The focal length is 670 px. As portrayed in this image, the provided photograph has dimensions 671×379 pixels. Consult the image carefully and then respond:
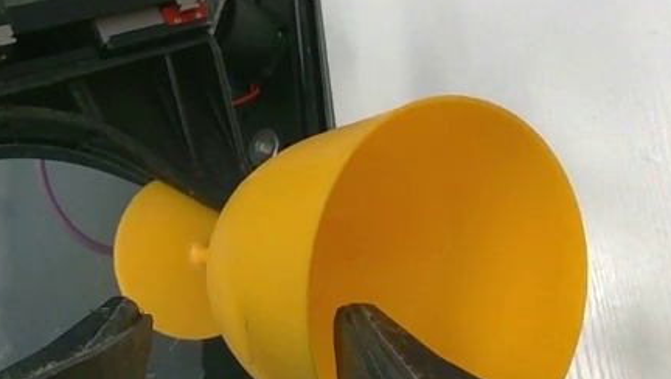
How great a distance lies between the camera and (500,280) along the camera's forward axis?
0.572ft

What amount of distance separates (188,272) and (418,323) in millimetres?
130

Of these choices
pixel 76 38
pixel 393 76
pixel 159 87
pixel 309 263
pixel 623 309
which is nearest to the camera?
pixel 309 263

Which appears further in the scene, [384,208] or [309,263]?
[384,208]

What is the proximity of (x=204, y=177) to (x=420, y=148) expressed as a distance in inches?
5.51

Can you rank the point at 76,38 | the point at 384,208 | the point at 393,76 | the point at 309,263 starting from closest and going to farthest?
the point at 309,263 < the point at 384,208 < the point at 76,38 < the point at 393,76

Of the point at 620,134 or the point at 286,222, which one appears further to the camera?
the point at 620,134

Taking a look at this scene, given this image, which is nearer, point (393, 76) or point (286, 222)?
point (286, 222)

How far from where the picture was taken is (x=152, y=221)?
27.6 centimetres

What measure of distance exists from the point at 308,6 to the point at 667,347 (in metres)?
0.343

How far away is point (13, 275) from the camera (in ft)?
2.397

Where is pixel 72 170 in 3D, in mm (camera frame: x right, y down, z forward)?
(-286, -22, 700)

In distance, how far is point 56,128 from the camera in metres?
0.248

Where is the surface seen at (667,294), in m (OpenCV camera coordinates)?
(0.160, 0.052, 0.344)

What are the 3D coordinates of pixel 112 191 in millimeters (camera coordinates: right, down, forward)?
(-221, 2, 644)

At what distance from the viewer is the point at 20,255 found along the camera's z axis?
73.1cm

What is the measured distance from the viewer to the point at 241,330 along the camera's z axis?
163mm

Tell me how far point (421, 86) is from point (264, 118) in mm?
131

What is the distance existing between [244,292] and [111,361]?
5.5 cm

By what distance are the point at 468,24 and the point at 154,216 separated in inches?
10.33

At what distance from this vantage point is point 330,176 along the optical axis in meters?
0.151

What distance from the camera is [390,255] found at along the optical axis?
0.581ft

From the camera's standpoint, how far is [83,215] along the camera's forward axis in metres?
0.670
